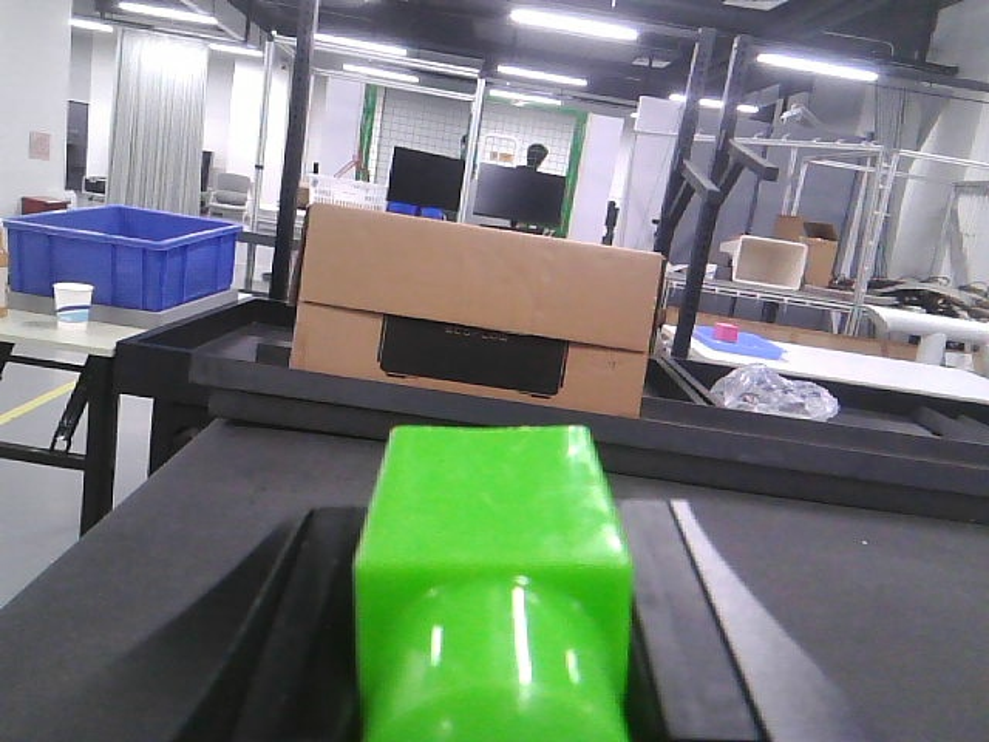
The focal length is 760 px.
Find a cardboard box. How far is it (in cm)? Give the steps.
Pixel: (478, 300)
Edges: (298, 284), (652, 338)
Span in the image = sqrt((652 - 298)**2 + (338 - 284)**2) = 358 px
Actual span ~ 45.5 cm
Distance from the camera = focal length * actual span / span in the image = 760 * 45.5 / 358 = 96.6 cm
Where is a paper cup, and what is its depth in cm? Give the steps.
Pixel: (74, 303)
Edges: (73, 283), (73, 328)
Span in the image = 328 - 283 = 45 px
Actual span ~ 8.2 cm
Distance from the camera = focal length * actual span / span in the image = 760 * 8.2 / 45 = 138.5 cm
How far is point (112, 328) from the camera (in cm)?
142.8
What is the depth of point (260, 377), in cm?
94.3
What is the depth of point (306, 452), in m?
0.914
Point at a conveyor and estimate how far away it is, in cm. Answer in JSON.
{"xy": [866, 588], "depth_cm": 77.4}
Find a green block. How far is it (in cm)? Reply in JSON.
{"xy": [490, 555], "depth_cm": 8.1}
